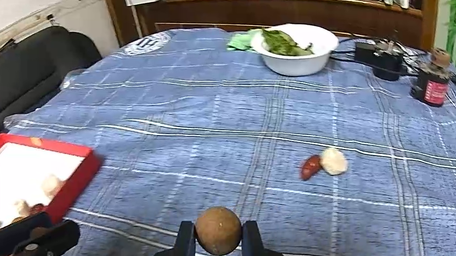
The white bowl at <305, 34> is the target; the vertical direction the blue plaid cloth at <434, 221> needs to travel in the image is up.
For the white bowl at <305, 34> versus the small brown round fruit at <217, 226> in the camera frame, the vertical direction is up.
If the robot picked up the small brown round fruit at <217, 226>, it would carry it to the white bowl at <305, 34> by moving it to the right in the frame.
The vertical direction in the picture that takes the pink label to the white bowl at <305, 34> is up.
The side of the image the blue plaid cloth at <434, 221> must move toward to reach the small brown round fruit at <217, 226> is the left.
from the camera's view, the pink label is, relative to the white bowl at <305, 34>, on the right.
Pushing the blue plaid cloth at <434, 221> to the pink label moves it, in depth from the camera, farther
